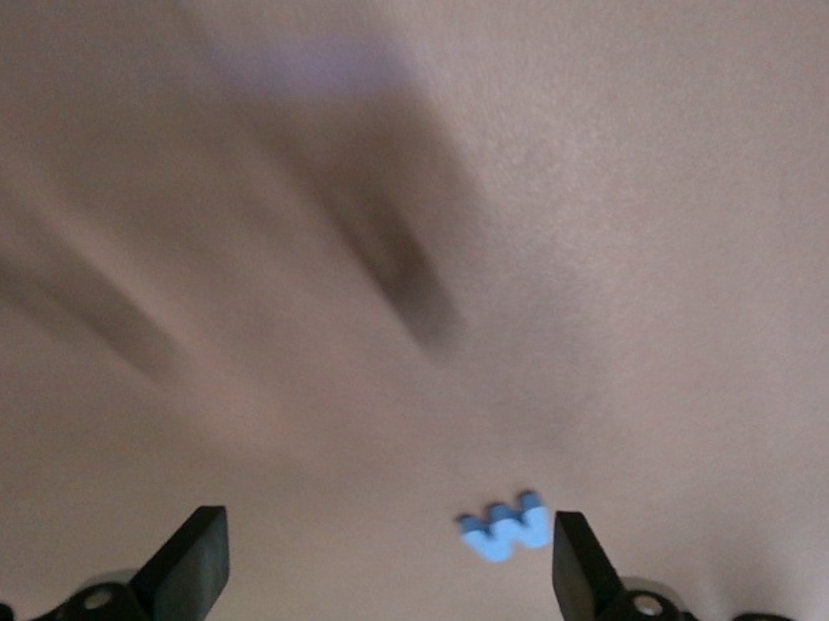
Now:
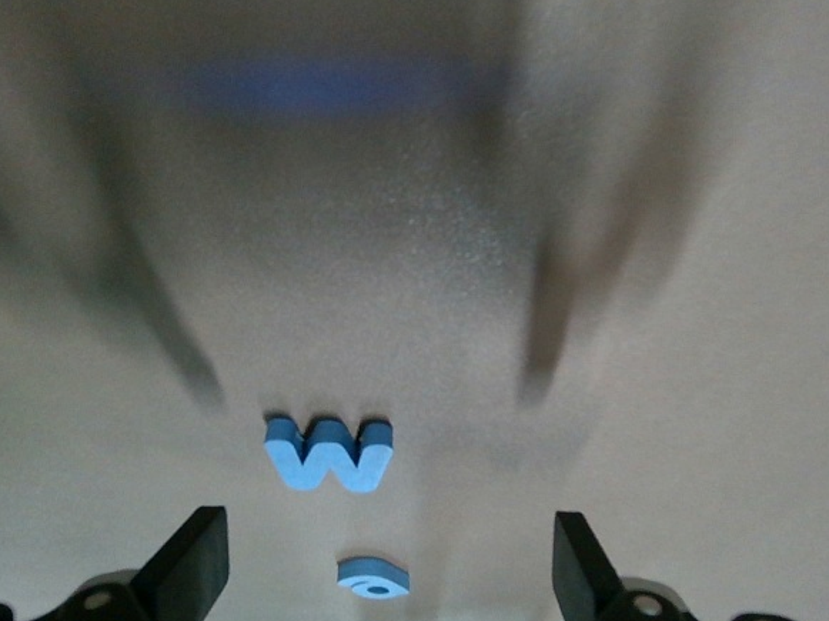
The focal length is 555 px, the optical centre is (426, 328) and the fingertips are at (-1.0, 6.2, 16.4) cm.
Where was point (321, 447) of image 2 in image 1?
[499, 525]
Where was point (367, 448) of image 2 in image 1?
[528, 513]
